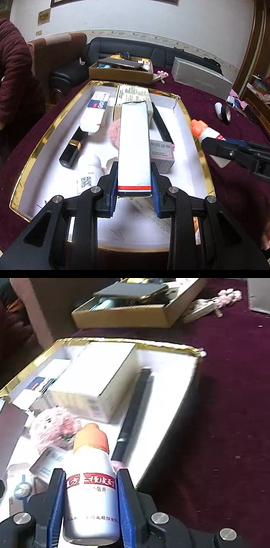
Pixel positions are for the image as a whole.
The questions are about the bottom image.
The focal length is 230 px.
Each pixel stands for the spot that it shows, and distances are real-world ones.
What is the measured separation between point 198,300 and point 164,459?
34.0 cm

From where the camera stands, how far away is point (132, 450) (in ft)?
0.727

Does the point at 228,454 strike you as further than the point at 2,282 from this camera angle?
No

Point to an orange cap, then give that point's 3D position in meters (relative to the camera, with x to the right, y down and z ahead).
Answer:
(91, 438), at (-0.024, 0.015, 0.127)

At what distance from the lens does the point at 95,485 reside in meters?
0.100

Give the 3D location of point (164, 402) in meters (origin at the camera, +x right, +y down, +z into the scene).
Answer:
(0.034, -0.012, 0.260)

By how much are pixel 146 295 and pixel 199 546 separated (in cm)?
39.1

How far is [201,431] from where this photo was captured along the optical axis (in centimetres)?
22.6

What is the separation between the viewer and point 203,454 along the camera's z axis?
20.7cm

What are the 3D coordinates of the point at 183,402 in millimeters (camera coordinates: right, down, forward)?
(46, -10, 208)

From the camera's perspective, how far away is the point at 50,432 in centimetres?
22.3

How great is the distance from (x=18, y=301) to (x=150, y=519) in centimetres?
152.1

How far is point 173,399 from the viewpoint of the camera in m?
0.261

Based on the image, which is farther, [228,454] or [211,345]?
[211,345]

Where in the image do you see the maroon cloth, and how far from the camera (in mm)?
[260, 461], 189 mm

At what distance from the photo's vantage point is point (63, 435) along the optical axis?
0.226 metres

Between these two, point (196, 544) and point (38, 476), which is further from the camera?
point (38, 476)

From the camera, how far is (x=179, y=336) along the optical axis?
358 millimetres

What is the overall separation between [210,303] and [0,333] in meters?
0.474
